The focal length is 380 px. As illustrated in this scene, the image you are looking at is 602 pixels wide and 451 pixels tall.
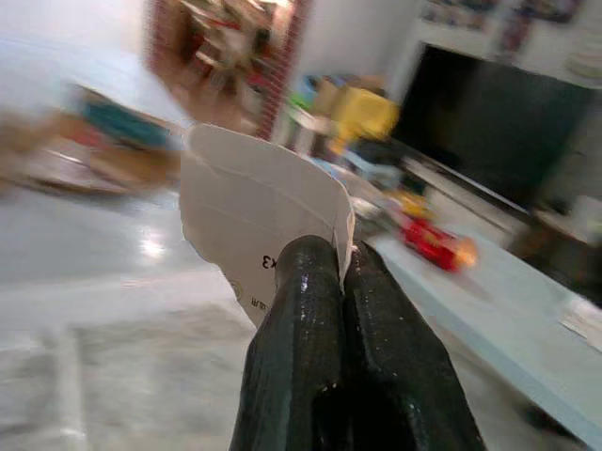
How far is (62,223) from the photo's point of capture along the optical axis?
32.6 cm

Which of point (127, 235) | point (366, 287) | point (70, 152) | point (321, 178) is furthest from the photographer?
point (70, 152)

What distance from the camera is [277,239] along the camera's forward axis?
0.117 m

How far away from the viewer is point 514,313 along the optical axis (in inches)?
36.39

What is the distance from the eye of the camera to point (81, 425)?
87.9 cm

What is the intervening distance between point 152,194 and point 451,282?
79.5cm

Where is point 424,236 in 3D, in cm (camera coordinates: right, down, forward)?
(32.2, 3.1, 102.6)

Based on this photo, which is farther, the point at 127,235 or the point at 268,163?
the point at 127,235

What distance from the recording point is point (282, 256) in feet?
0.300

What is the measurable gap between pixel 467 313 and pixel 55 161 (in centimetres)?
83.0

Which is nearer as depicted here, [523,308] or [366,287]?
[366,287]

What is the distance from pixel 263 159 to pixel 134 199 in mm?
313

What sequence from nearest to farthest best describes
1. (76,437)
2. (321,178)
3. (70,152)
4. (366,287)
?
(366,287), (321,178), (70,152), (76,437)

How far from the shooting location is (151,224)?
0.358m

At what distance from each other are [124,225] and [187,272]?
74 millimetres

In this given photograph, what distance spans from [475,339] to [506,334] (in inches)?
3.00

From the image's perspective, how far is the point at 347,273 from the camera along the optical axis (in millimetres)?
73

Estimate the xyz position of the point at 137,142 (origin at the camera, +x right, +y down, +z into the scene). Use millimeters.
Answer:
(-195, -97, 449)

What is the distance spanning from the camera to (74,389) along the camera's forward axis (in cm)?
94.3

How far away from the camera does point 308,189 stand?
10.5 cm

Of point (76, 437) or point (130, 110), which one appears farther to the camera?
point (76, 437)

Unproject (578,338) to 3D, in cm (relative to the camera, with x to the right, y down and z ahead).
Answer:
(65.3, 27.1, 91.0)
